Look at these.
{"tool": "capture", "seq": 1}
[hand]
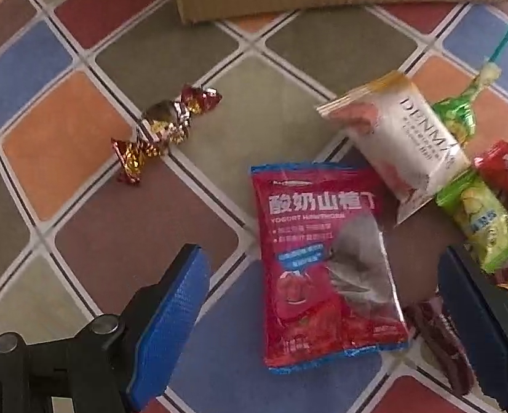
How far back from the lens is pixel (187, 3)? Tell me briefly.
Pixel (187, 3) sits about 7.1 inches away.
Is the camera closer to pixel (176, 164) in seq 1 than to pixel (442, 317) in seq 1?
nope
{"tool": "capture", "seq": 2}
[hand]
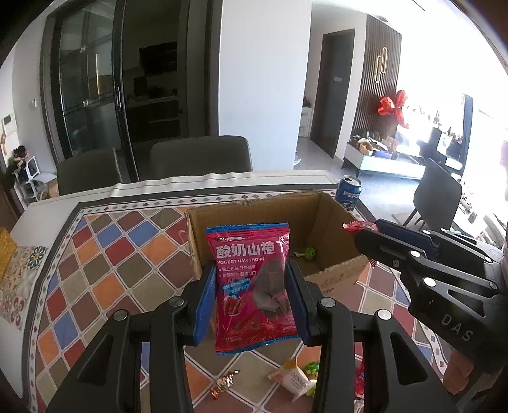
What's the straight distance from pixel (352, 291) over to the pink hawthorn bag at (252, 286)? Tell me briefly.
Close to 12.6 inches.
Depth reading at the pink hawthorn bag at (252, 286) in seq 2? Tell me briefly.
The pink hawthorn bag at (252, 286) in seq 2 sits about 4.2 inches away.
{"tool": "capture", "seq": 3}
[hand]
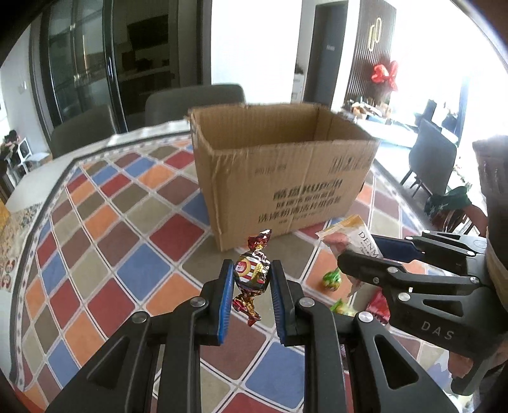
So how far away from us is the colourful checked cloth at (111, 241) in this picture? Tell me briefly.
That's 10.2 inches.
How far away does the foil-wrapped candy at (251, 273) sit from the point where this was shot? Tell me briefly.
That's 4.5 inches.
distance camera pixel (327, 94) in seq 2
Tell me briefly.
I'd estimate 106.0 inches.
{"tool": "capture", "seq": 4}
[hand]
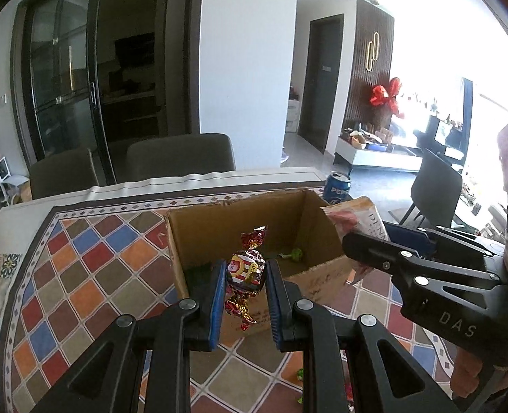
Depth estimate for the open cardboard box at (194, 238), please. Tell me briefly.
About 12.1 inches.
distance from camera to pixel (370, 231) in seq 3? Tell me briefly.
The depth is 11.9 inches.
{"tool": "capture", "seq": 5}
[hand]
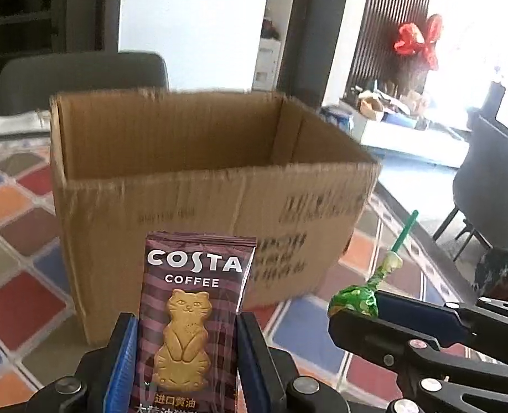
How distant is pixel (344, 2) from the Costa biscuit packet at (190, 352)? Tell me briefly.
Best guess: 116.4 inches.
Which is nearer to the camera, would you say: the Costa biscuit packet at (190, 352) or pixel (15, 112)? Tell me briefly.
The Costa biscuit packet at (190, 352) is in front.
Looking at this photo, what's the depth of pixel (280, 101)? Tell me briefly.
I'd say 13.8 inches.
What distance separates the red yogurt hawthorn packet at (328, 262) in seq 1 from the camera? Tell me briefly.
Roughly 5.3 inches.
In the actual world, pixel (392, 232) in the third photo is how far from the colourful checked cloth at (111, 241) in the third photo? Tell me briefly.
About 19.8 inches apart.
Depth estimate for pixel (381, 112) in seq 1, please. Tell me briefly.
It's 5.5 inches away.
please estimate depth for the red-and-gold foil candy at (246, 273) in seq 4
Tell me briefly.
I'd say 4.4 inches.
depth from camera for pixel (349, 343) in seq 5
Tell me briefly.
Estimated at 5.6 inches.
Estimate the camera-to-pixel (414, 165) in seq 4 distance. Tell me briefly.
Looks like 98.5 inches.
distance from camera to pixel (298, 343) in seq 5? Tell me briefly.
Around 11.1 inches.
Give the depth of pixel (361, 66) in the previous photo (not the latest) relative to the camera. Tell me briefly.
It's roughly 72.3 inches from the lens.
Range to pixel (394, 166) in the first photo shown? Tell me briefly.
Looks like 5.4 inches.
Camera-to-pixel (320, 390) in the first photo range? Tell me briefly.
The camera is 5.2 inches from pixel (320, 390) in the first photo.
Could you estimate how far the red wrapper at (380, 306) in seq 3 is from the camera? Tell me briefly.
Roughly 7.8 inches.
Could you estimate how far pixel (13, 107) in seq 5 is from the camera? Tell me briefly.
Estimated at 21.4 inches.
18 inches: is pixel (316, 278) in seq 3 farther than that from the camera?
nope
